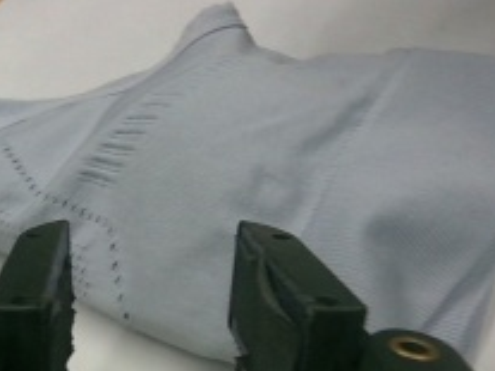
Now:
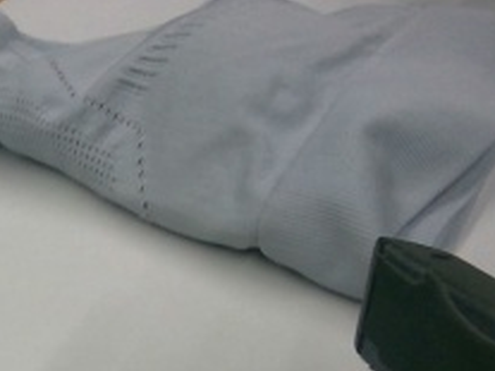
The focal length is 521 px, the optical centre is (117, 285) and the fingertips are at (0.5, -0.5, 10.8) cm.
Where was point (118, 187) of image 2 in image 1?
[93, 294]
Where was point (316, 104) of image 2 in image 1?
[306, 193]
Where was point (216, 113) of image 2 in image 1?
[194, 214]
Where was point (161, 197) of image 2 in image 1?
[142, 309]
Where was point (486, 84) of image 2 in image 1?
[491, 147]
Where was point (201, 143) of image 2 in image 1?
[181, 248]
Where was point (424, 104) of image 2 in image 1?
[428, 185]
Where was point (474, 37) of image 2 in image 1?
[471, 87]
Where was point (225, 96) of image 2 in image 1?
[203, 194]
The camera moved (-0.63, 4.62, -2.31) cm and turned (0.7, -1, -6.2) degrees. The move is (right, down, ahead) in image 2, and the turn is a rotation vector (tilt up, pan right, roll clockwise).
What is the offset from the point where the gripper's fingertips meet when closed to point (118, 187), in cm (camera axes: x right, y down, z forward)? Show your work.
In image 1: (93, 294)
Lens distortion: small
Without the rotation = (93, 294) rotated by (-0.7, 1, 6.2) degrees = (101, 298)
Shift in y = 298 − 187 = 111 px
Pixels from centre = 298 − 285 = 13 px
Depth = (focal length × move down − pixels from centre × move ahead) / shift = (521 × 4.62 − 13 × (-2.31)) / 111 = (2407.02 − (-30.03)) / 111 = 2437.05 / 111 = 22.0 cm
Right of the camera = (x − centre x) × depth / focal length = (118 − 117) × 22.0 / 521 = 0.0 cm
Down from the camera = (y − centre y) × depth / focal length = (187 − 285) × 22.0 / 521 = -4.1 cm
Offset = (right, down, depth) − fingertips = (0.0, -4.1, 22.0) − (0.5, -0.5, 10.8) = (-0.5, -3.6, 11.2) cm
Between the fingers? no
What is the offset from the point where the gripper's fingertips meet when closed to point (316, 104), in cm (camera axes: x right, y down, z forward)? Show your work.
In image 1: (306, 193)
Lens distortion: small
Without the rotation = (306, 193) rotated by (-0.7, 1, 6.2) degrees = (325, 220)
Shift in y = 220 − 104 = 116 px
Pixels from centre = 220 − 285 = -65 px
Depth = (focal length × move down − pixels from centre × move ahead) / shift = (521 × 4.62 − (-65) × (-2.31)) / 116 = (2407.02 − 150.15) / 116 = 2256.87 / 116 = 19.5 cm
Right of the camera = (x − centre x) × depth / focal length = (316 − 117) × 19.5 / 521 = 7.4 cm
Down from the camera = (y − centre y) × depth / focal length = (104 − 285) × 19.5 / 521 = -6.8 cm
Offset = (right, down, depth) − fingertips = (7.4, -6.8, 19.5) − (0.5, -0.5, 10.8) = (6.9, -6.3, 8.7) cm
Between the fingers? no
